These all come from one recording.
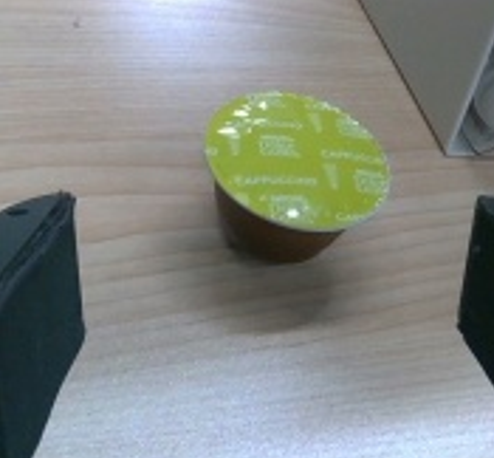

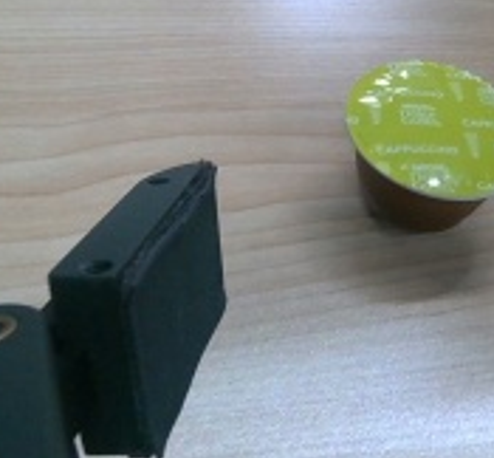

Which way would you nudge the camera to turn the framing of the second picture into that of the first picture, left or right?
right
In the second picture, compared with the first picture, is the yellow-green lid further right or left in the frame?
right
